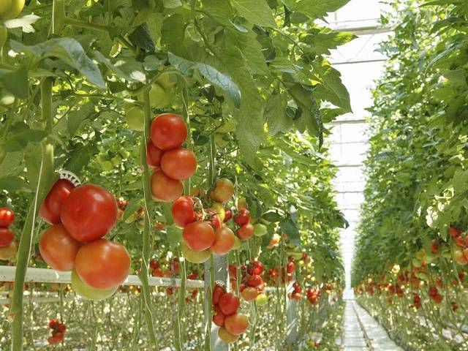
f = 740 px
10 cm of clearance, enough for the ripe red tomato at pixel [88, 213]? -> yes
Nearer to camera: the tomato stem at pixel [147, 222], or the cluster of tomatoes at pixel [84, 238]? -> the cluster of tomatoes
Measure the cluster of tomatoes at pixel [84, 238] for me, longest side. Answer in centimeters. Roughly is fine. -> ~17 cm
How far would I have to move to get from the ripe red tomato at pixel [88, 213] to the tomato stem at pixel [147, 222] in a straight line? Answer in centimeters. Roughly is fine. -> ~19 cm
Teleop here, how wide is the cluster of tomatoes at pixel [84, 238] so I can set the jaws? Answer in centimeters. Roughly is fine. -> ~11 cm
